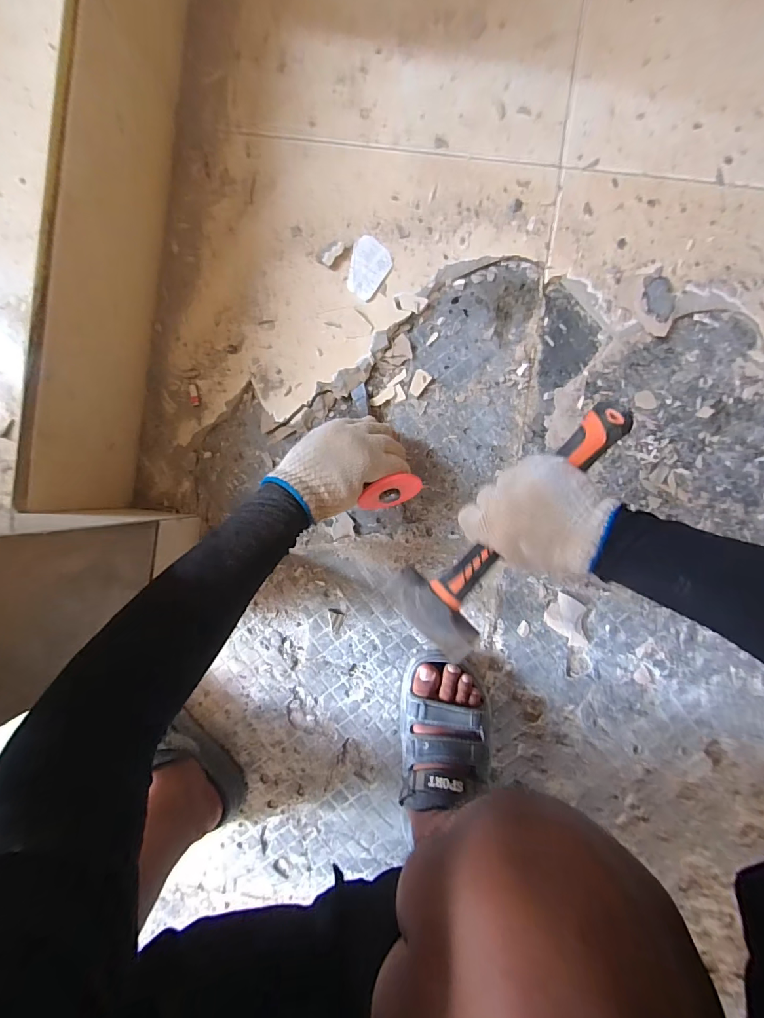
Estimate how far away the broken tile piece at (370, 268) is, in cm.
53.1
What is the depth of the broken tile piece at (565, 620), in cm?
54.4
